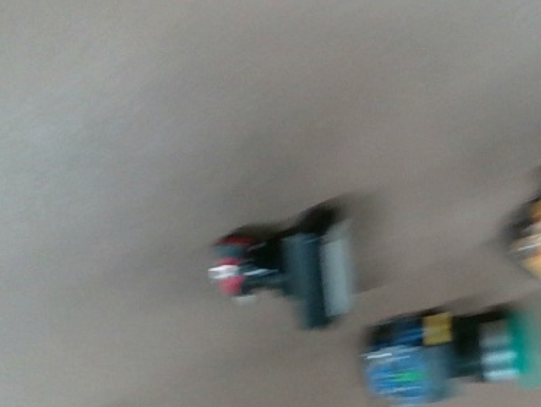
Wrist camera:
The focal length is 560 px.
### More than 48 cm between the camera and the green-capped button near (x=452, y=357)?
no

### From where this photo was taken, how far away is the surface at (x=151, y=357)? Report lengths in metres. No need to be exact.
0.32 m

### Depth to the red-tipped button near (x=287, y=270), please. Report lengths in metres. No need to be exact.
0.26 m

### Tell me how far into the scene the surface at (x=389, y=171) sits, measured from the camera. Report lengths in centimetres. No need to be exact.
25 cm

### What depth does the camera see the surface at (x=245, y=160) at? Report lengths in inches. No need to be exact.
10 in

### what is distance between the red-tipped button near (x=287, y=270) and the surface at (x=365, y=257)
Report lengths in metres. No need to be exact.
0.04 m

